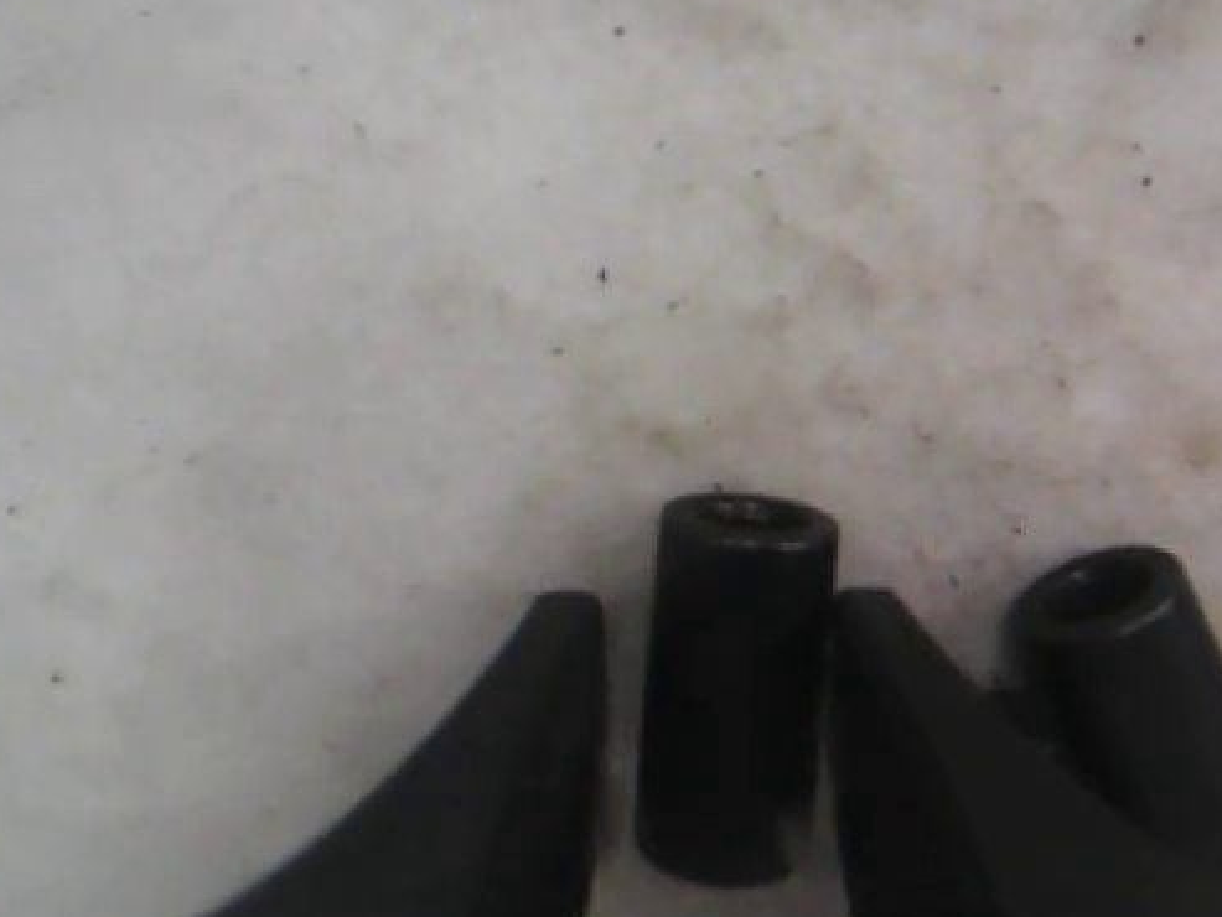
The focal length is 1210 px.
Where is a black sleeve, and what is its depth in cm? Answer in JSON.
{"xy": [732, 744], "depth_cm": 10.9}
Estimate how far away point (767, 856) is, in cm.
11.2
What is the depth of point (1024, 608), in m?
0.129
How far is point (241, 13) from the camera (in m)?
0.114
